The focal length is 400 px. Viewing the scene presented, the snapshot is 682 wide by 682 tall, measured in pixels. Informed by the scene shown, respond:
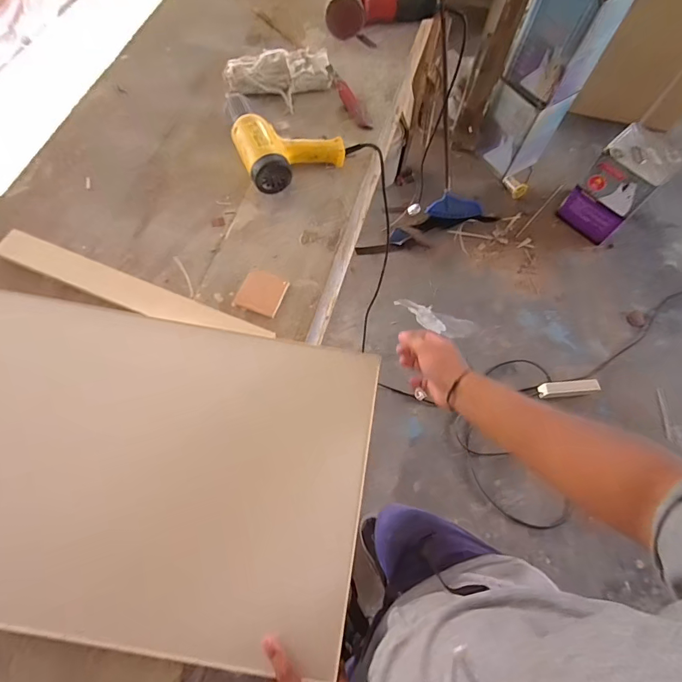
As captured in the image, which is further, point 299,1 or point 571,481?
point 299,1

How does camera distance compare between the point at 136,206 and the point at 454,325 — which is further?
the point at 454,325

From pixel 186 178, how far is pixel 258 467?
0.552 meters

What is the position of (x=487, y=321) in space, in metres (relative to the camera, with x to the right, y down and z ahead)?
(0.587, -0.080, 1.619)

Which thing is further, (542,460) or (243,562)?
(243,562)

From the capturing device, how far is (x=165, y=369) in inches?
20.51

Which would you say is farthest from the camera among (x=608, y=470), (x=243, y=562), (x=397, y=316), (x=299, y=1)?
(x=397, y=316)

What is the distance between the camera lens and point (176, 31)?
91.3cm

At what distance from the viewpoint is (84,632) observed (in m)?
0.473

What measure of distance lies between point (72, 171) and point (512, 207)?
1692mm

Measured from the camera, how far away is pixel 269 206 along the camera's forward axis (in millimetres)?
736

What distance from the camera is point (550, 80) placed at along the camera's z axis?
1.474 m

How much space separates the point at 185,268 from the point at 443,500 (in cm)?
108.5

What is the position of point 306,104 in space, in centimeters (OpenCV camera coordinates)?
(-7.1, -48.7, 83.5)

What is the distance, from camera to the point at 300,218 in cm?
72.6

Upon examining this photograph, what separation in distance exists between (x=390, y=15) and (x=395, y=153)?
2.471 ft

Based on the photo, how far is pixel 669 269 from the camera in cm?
167.4

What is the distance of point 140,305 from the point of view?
0.622 m

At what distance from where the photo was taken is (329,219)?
72.3 cm

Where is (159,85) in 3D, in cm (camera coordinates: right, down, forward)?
(-38.2, -53.7, 85.2)

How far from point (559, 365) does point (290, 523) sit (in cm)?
135.4

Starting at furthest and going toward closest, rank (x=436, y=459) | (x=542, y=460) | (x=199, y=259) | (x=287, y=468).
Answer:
1. (x=436, y=459)
2. (x=199, y=259)
3. (x=287, y=468)
4. (x=542, y=460)

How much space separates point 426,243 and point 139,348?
1.426 meters
